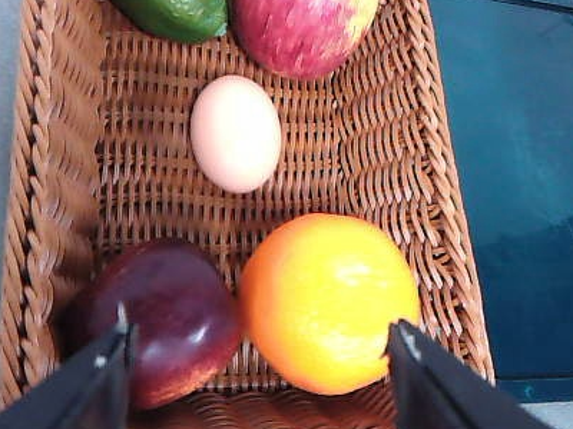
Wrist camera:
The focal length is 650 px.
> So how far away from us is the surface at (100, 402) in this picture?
The surface at (100, 402) sits about 103 mm away.
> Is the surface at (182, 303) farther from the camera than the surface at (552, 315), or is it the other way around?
I'd go with the surface at (552, 315).
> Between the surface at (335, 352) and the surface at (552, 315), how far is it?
Straight line: 180 mm.
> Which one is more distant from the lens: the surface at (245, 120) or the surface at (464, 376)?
The surface at (245, 120) is more distant.
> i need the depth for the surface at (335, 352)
Roughly 261 mm.
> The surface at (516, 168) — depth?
Maybe 406 mm.
